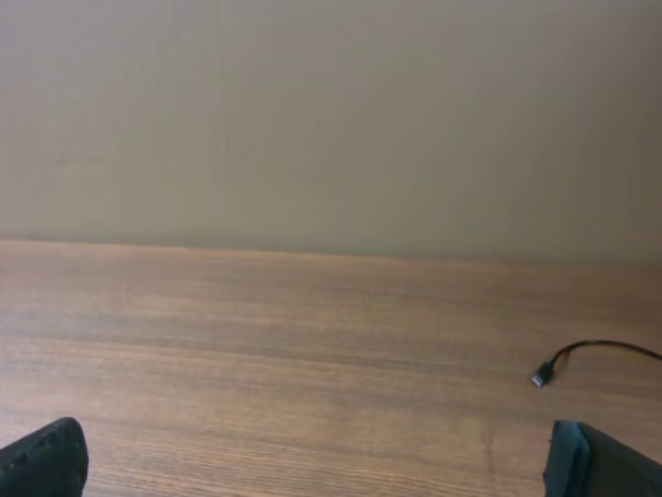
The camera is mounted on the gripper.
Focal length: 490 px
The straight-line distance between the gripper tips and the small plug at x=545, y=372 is 14.4 inches.
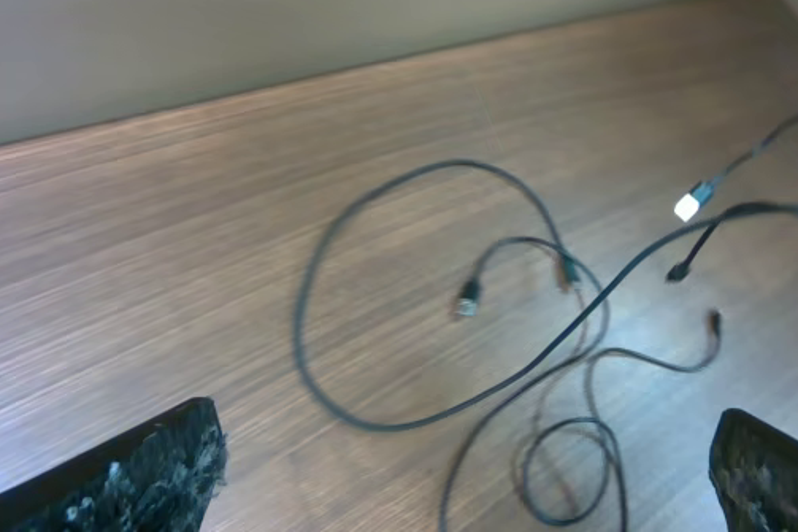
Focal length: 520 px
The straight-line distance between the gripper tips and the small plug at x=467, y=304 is 12.7 inches.
